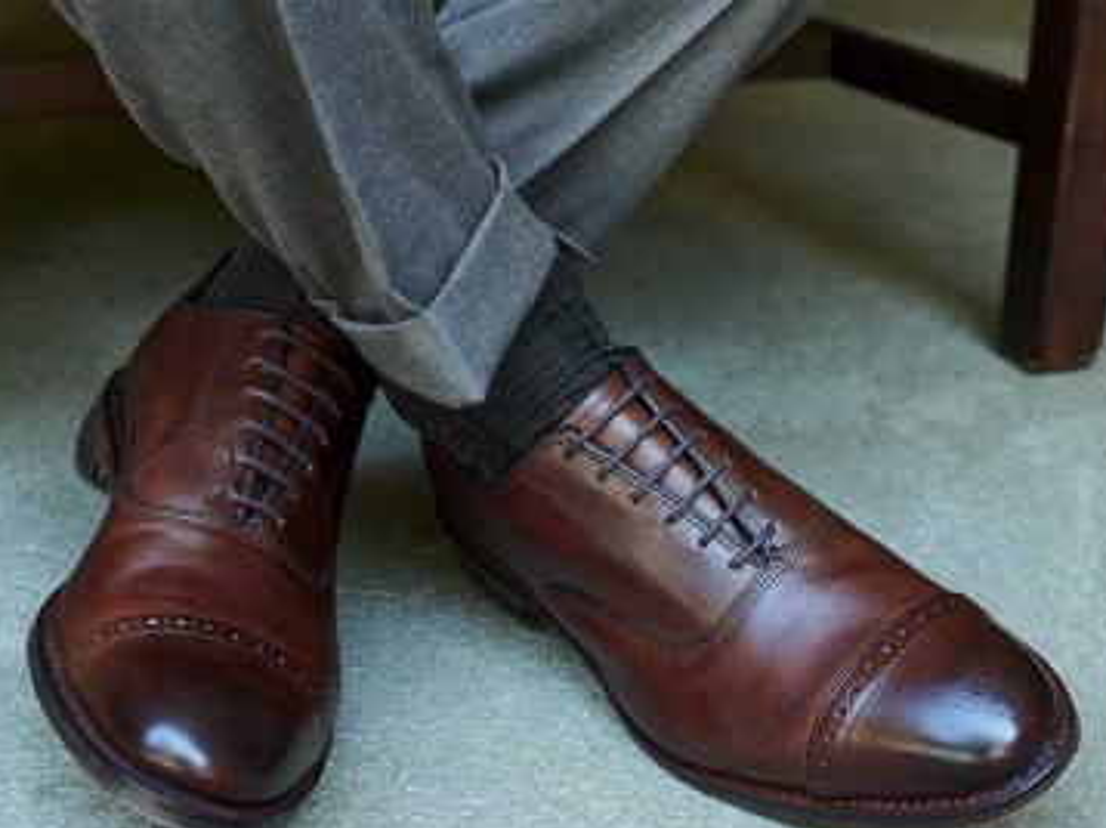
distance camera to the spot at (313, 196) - 90.2 cm
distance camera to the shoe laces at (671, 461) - 97.7 cm
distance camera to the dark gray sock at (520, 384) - 98.3 cm
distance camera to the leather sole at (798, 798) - 93.3 cm
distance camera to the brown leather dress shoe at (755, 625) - 95.0 cm
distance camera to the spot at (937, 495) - 120.6 cm
